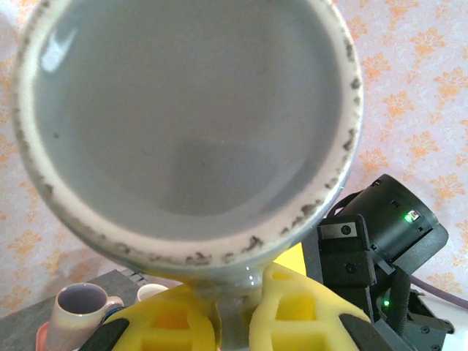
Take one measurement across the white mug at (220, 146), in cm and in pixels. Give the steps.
Physical size ≈ 6.2 cm
Edges: (19, 146), (356, 146)
Apparent size = 356 - 19 = 337 px
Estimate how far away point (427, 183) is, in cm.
58.0
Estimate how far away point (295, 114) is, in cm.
6.0
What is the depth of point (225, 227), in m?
0.053
